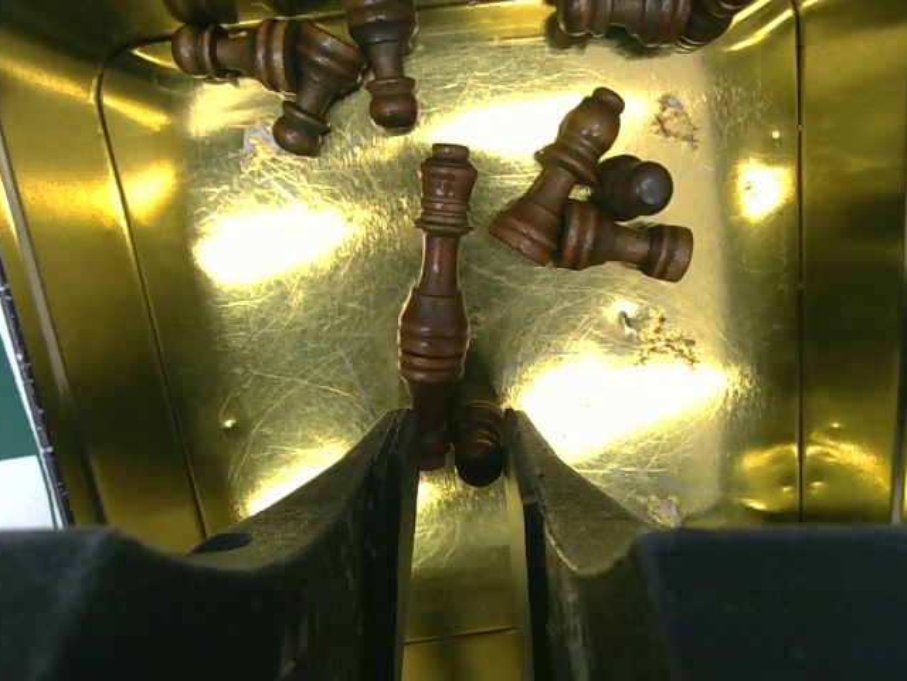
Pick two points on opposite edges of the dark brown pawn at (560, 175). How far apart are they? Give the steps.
Physical size: about 4.2 cm
Edges: (516, 248), (613, 91)
Size in pixels = sqrt((613 - 516)^2 + (248 - 91)^2) = 185 px
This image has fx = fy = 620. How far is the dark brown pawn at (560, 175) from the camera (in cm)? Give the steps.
Depth = focal length * physical size / size in pixels = 620 * 4.2 / 185 = 14.1 cm
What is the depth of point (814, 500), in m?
0.166
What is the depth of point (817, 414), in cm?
16.3
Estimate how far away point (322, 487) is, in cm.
9.5
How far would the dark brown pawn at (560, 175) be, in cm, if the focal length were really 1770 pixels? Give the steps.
Depth = focal length * physical size / size in pixels = 1770 * 4.2 / 185 = 40.2 cm
